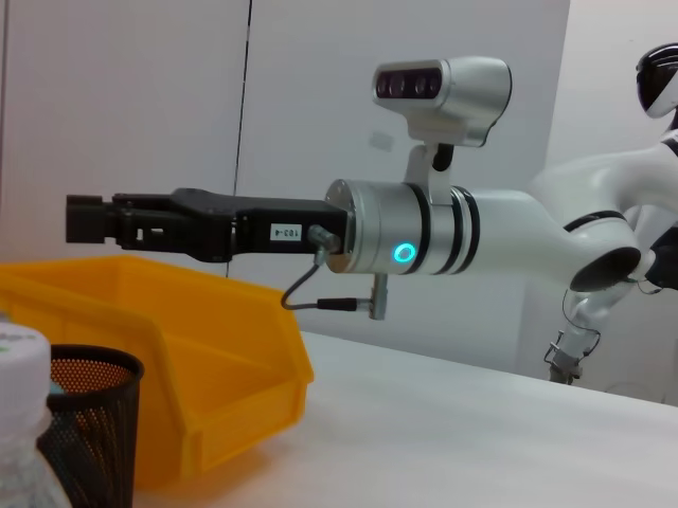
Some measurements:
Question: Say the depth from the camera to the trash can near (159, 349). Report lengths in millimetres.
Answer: 391

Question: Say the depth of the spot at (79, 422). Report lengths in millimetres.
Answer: 312

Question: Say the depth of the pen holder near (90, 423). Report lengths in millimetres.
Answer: 316

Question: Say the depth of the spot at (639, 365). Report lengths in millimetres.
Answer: 2245

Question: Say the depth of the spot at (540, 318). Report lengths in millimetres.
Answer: 2305

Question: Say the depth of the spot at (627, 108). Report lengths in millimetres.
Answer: 2245

